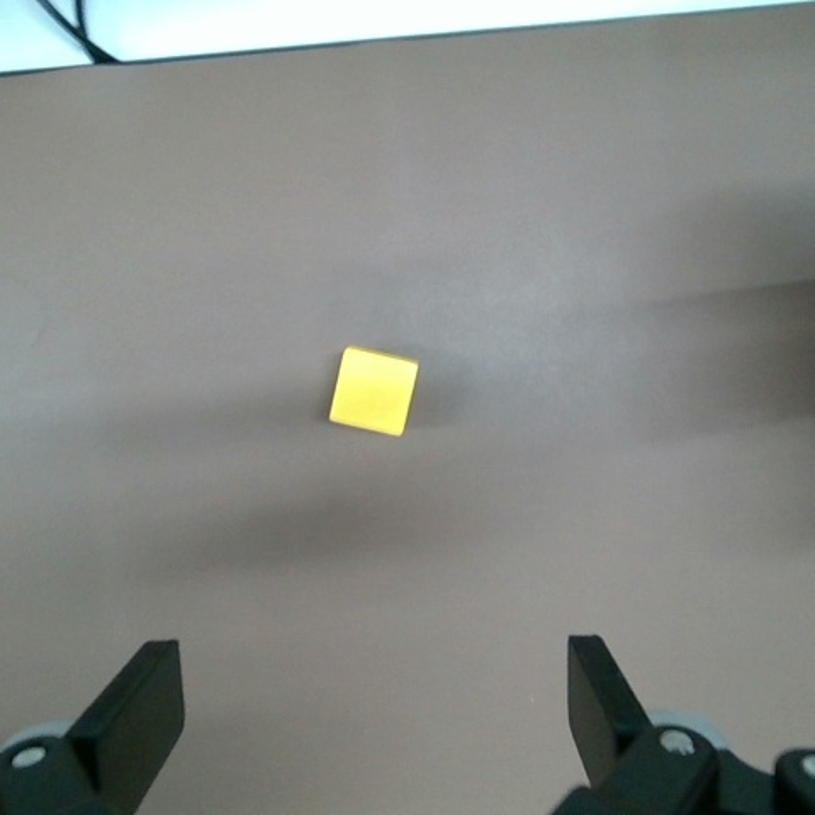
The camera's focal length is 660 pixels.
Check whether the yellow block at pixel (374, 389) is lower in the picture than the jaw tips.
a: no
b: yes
a

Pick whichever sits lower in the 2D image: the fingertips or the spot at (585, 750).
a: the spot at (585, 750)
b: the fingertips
a

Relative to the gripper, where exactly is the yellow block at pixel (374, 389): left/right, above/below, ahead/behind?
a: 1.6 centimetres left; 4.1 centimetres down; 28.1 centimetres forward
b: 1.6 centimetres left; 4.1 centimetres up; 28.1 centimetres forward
b

